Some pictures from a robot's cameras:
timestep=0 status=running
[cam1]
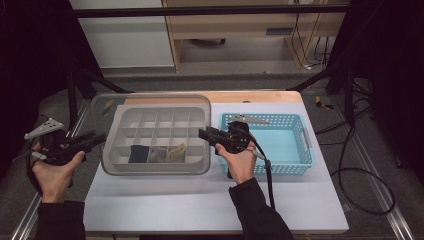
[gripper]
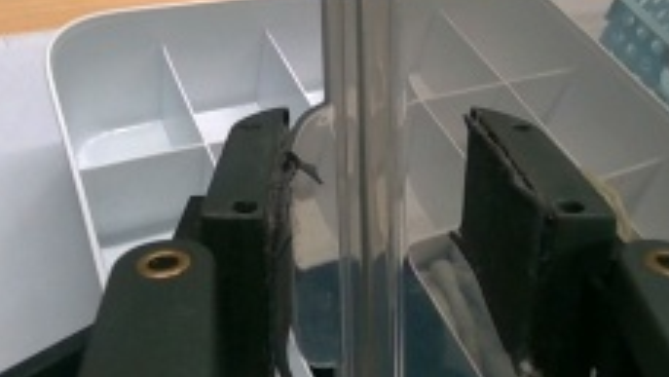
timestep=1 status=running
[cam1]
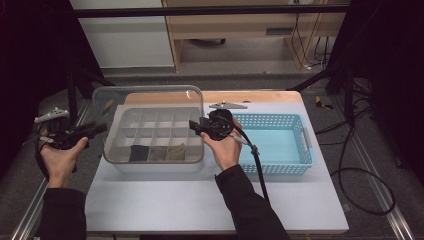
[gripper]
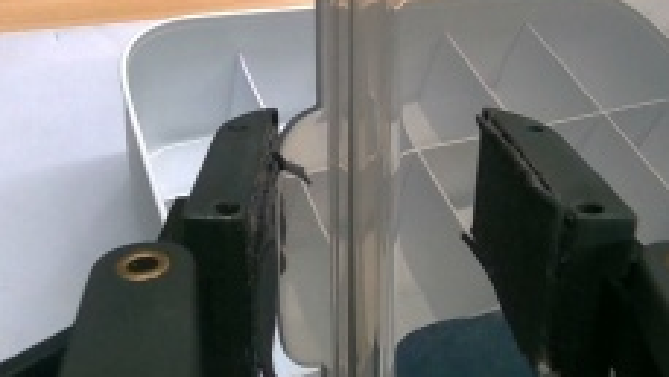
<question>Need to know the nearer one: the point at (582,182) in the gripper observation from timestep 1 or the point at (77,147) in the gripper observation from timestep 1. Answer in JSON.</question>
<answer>{"answer": "point at (582,182) in the gripper observation from timestep 1"}</answer>
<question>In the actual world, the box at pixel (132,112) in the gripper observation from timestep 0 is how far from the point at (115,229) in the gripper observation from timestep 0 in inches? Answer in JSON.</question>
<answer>{"answer_in": 3.0}</answer>
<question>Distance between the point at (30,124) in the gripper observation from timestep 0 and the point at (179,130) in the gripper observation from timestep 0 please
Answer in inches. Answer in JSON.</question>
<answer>{"answer_in": 3.7}</answer>
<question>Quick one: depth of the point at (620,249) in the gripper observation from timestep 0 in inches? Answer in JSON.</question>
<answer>{"answer_in": 2.9}</answer>
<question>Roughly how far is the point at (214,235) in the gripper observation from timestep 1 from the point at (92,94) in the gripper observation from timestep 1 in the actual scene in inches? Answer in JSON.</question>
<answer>{"answer_in": 11.5}</answer>
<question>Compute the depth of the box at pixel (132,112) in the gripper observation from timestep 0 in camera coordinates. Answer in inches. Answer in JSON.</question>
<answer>{"answer_in": 13.9}</answer>
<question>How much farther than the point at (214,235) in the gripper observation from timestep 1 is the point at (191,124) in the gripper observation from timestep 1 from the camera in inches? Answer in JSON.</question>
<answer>{"answer_in": 9.6}</answer>
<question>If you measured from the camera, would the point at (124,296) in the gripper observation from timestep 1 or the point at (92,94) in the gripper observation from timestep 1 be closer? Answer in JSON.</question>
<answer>{"answer": "point at (124,296) in the gripper observation from timestep 1"}</answer>
